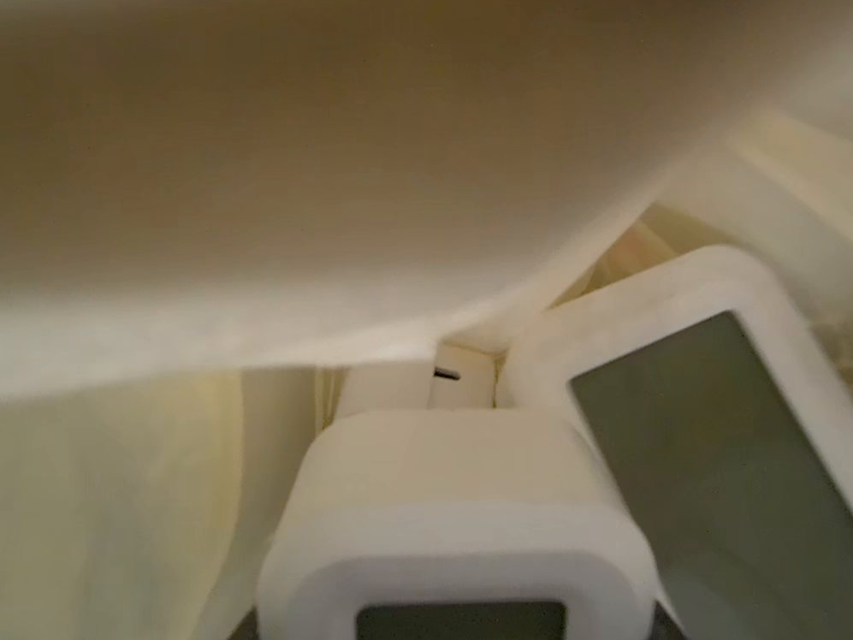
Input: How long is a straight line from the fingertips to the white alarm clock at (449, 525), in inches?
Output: 1.2 inches.
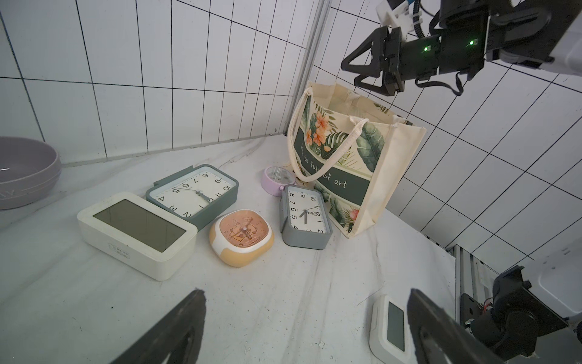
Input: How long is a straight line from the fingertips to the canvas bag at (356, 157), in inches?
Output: 14.3 inches.
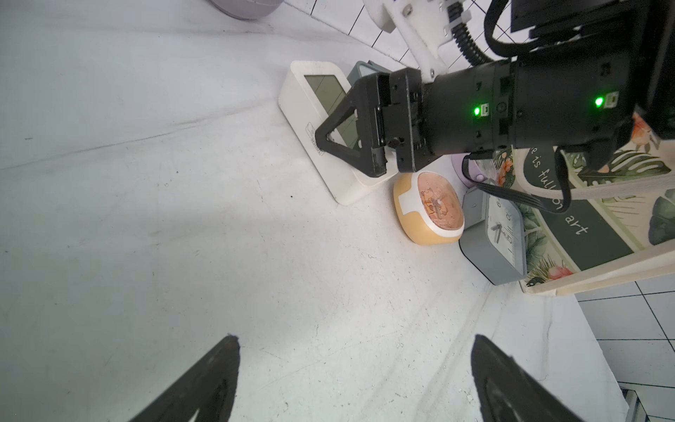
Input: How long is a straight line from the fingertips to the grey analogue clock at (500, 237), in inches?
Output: 13.1 inches.
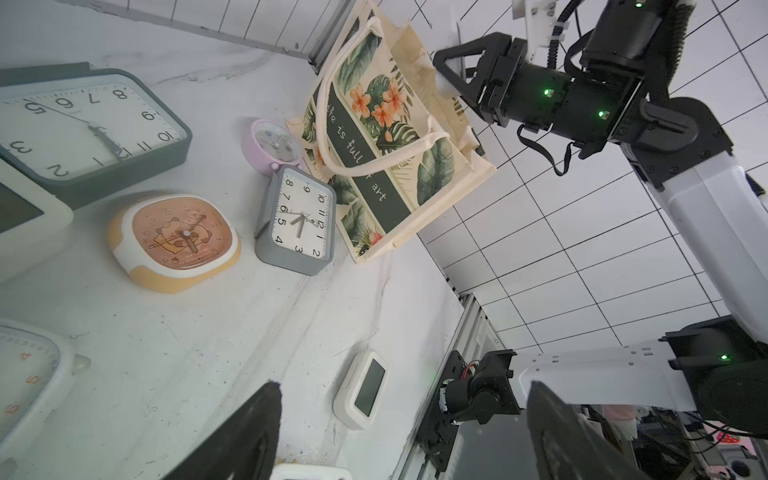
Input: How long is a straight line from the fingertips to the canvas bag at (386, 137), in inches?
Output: 13.9 inches.
